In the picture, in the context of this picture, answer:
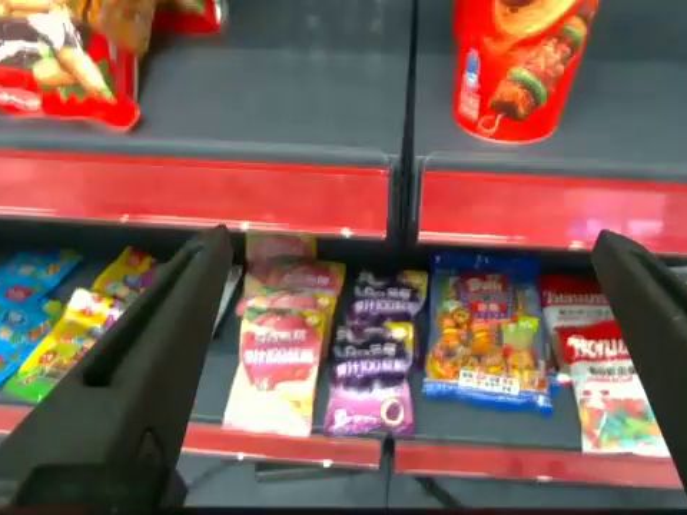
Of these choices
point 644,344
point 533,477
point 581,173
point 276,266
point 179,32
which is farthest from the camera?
point 276,266

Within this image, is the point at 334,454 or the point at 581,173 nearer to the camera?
the point at 581,173

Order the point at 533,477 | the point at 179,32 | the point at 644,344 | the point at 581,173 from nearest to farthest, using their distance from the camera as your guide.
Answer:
the point at 644,344, the point at 581,173, the point at 179,32, the point at 533,477

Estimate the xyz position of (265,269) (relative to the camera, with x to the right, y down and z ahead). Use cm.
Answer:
(-10.7, 1.7, 65.5)

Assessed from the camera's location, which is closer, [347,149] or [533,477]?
[347,149]

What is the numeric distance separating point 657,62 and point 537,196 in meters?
0.158

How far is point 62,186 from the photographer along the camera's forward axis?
0.852 ft

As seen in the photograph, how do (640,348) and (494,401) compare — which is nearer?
(640,348)

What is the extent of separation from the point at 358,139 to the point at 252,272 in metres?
0.437

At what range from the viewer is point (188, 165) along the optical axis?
246 millimetres

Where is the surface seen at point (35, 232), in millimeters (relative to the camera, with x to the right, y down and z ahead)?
(-467, -38, 737)

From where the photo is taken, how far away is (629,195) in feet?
0.721

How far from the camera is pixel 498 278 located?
1.995 ft

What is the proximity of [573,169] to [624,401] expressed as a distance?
0.417 meters

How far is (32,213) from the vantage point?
270mm

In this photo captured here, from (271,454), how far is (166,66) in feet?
1.289

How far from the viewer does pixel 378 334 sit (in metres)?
0.582

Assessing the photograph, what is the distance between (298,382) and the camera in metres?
0.531

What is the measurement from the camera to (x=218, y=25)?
337 mm

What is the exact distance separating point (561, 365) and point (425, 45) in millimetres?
420

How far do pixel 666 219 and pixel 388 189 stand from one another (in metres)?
0.142

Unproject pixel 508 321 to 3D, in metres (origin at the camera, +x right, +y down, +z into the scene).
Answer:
(0.206, 0.079, 0.567)

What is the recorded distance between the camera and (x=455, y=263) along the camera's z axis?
2.070ft
